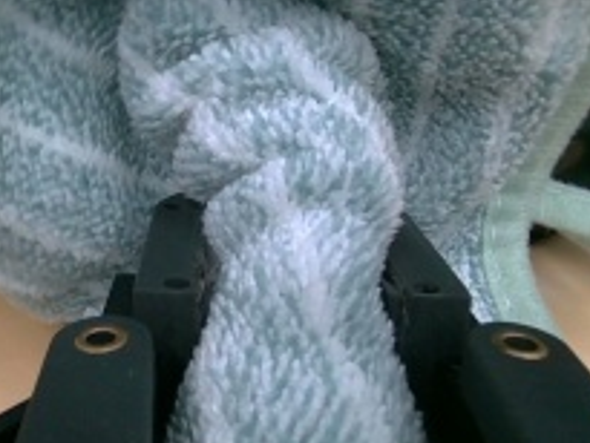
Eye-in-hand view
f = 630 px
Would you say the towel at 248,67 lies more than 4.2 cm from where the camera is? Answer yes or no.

yes

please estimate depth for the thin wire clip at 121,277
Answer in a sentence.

I can't spot any thin wire clip.

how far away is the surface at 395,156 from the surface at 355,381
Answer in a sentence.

The surface at 355,381 and the surface at 395,156 are 3.6 cm apart.

